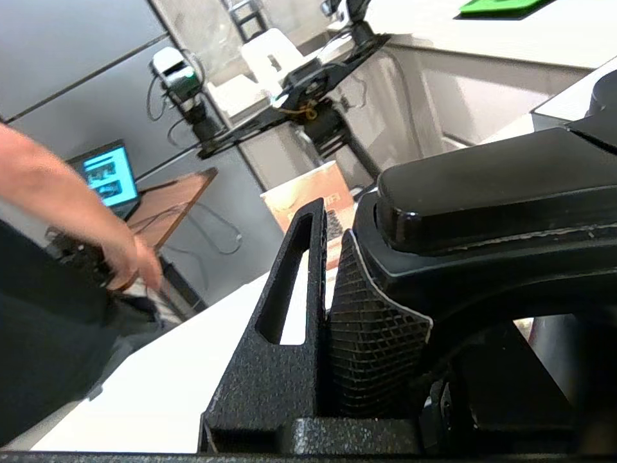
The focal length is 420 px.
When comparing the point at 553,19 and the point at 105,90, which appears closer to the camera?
the point at 553,19

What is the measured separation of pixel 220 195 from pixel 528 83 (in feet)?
3.93

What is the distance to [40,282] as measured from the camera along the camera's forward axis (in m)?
0.61

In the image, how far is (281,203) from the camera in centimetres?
52.8

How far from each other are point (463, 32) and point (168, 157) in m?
1.04

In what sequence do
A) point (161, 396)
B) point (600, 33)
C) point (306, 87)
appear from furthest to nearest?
point (306, 87)
point (600, 33)
point (161, 396)

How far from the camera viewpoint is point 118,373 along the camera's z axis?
63.9 cm

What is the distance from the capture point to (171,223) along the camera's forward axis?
45.93 inches

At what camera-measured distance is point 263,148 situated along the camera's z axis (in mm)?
1828

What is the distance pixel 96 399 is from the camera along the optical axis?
0.61 meters

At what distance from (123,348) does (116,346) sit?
0.01 metres

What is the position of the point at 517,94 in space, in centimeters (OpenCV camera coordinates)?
(54.3, -35.6, 105.5)

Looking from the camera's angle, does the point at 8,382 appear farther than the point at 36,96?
No

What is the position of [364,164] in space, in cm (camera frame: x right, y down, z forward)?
(20.7, -24.5, 153.4)

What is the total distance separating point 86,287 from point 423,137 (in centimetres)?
137.0

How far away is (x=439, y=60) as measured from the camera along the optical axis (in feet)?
4.26

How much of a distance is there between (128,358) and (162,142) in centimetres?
99.6

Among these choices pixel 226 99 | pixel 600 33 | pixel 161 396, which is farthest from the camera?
pixel 226 99

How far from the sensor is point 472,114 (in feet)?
4.31

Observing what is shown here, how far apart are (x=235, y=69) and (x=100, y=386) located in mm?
1732

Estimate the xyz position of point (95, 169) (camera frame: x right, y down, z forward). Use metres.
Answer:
(-0.705, -0.206, 1.427)

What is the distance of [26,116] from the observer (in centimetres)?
143.7
